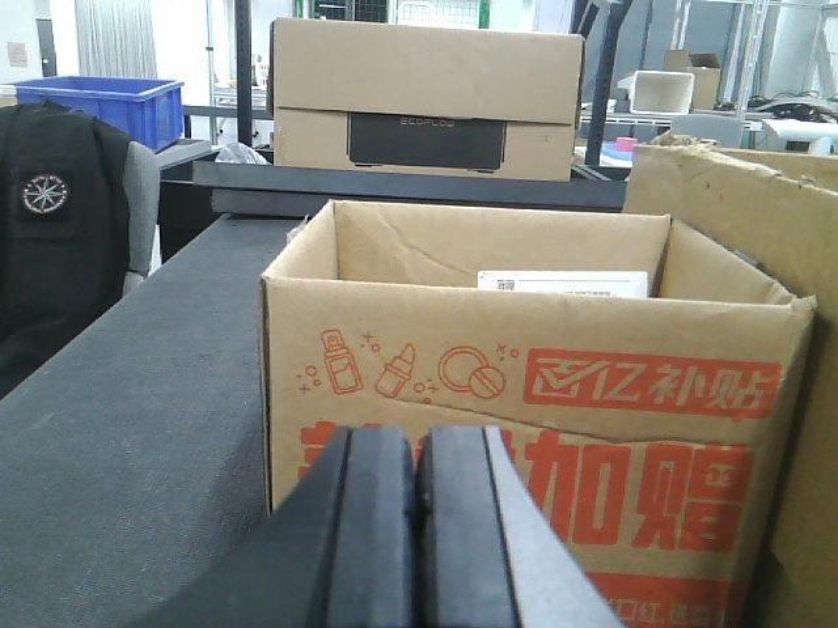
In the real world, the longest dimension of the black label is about 0.249 meters.
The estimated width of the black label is 0.074 meters.
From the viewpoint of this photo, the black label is 1.013 meters away.
